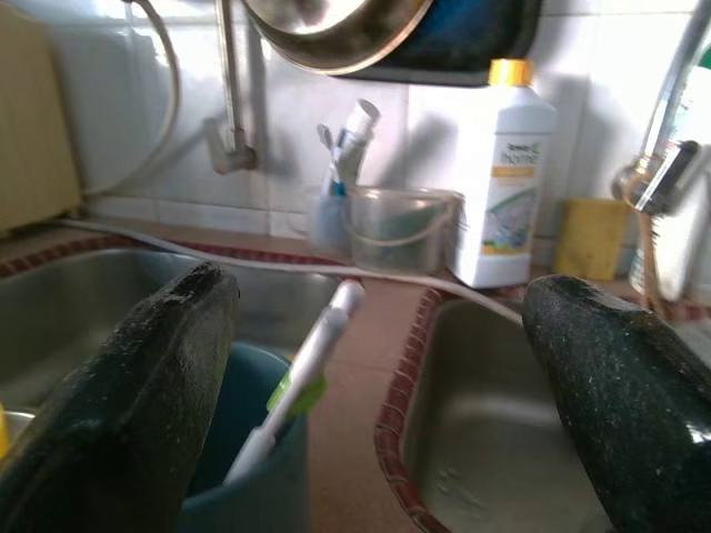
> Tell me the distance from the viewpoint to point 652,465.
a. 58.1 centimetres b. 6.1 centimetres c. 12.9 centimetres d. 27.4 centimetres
b
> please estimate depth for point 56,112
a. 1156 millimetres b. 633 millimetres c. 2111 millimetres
b
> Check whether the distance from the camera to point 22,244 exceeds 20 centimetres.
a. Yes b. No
a
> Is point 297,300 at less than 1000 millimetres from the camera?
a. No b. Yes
b
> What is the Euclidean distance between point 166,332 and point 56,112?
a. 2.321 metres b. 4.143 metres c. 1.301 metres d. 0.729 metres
d
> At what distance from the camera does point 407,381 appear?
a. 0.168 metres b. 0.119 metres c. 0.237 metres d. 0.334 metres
d
